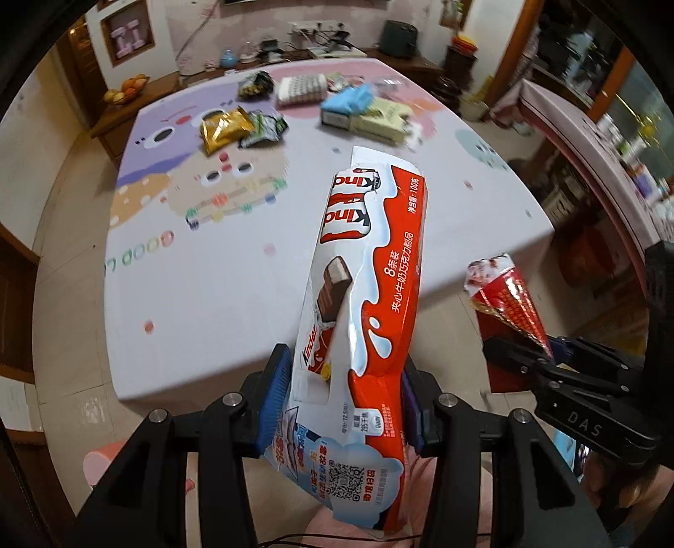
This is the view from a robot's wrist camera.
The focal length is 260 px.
Tell me the distance from the camera to the spot at pixel 230,415.
(a) 4 centimeters
(b) 11 centimeters
(c) 3 centimeters
(d) 7 centimeters
Answer: (d) 7 centimeters
Verify: the spot at pixel 242,271 has smaller depth from the camera than the spot at pixel 276,177.
(a) No
(b) Yes
Answer: (b) Yes
Compute the depth of the spot at pixel 329,82 in camera coordinates.
(a) 40 centimeters
(b) 61 centimeters
(c) 95 centimeters
(d) 147 centimeters
Answer: (a) 40 centimeters
Could you estimate how far the spot at pixel 159,146 is from the camera?
(a) 15 centimeters
(b) 70 centimeters
(c) 7 centimeters
(d) 32 centimeters
Answer: (d) 32 centimeters
What's the depth to the spot at pixel 127,244?
(a) 25 centimeters
(b) 53 centimeters
Answer: (a) 25 centimeters
Could you estimate how far the spot at pixel 518,172 is from the camera?
(a) 224 centimeters
(b) 104 centimeters
(c) 152 centimeters
(d) 328 centimeters
Answer: (b) 104 centimeters
Let me check the distance from the spot at pixel 127,244 to the spot at pixel 230,415.
(a) 31 centimeters
(b) 324 centimeters
(c) 68 centimeters
(d) 148 centimeters
Answer: (a) 31 centimeters
